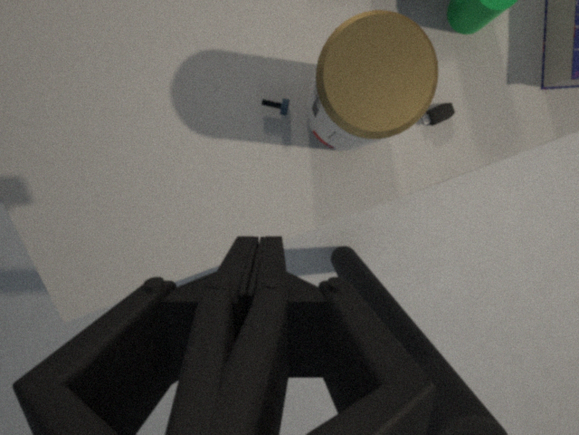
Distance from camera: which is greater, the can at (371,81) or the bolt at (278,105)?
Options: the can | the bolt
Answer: the bolt
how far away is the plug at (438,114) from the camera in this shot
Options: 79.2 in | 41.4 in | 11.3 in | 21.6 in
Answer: 11.3 in
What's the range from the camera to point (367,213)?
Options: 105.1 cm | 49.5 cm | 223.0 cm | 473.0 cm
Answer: 105.1 cm
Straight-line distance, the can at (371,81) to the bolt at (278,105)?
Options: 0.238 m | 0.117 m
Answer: 0.117 m
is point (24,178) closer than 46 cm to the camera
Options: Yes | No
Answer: Yes
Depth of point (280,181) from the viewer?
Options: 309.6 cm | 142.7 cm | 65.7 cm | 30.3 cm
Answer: 30.3 cm
